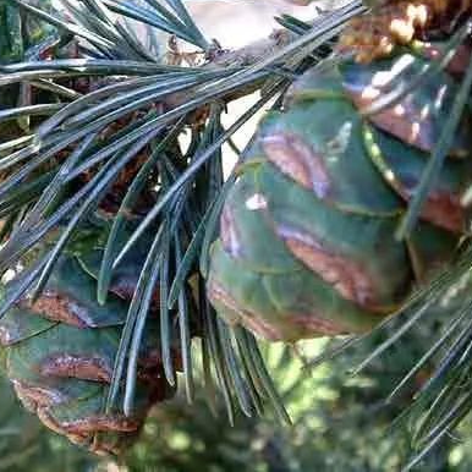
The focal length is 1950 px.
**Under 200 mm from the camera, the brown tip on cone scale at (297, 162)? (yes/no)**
no

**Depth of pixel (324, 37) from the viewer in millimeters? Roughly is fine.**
389 mm

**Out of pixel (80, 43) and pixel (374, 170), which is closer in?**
pixel (374, 170)

